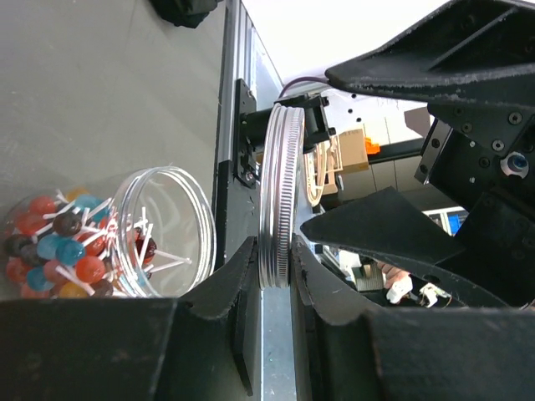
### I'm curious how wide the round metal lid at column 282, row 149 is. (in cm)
1.3 centimetres

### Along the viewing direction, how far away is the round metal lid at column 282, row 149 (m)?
0.120 metres

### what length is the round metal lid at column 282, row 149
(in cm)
7.2 centimetres

